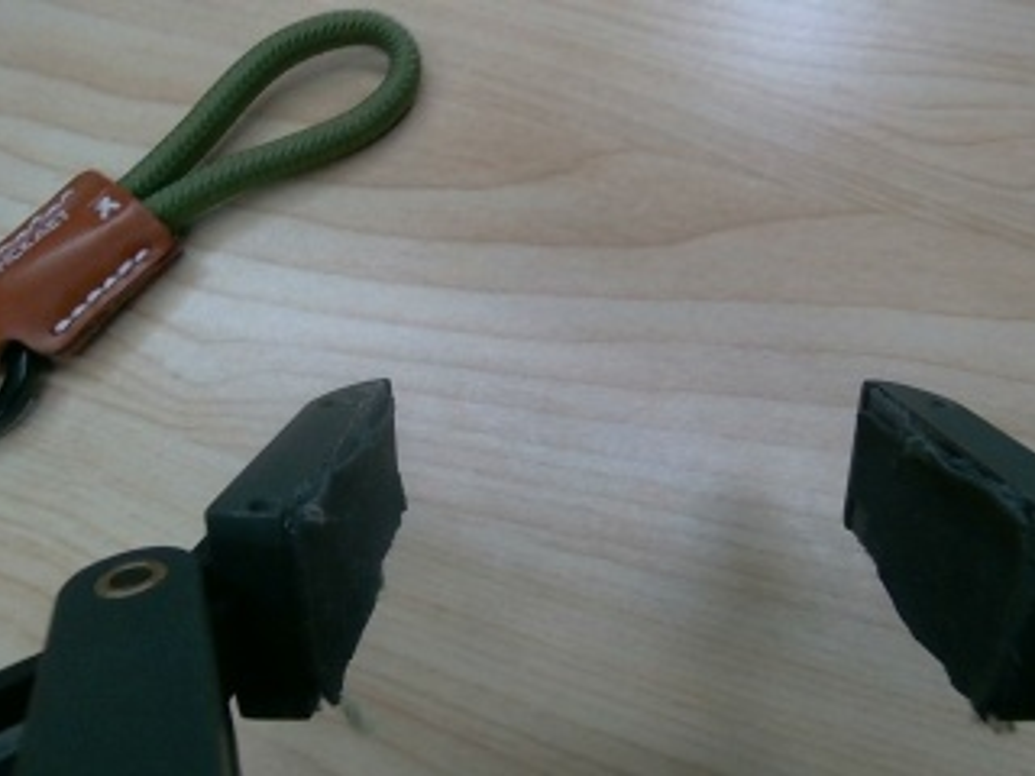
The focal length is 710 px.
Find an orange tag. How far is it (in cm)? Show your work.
Position in the image: (43, 292)
Endpoints: (13, 234), (100, 325)
Size in the image = √((100 - 13)² + (325 - 234)²) = 126 px
True size ≈ 2.3 cm
Distance from the camera = focal length · true size / size in the image = 710 · 2.3 / 126 = 13.0 cm
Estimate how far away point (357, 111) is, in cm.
14.5
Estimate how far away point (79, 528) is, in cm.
12.2
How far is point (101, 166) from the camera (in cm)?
14.7
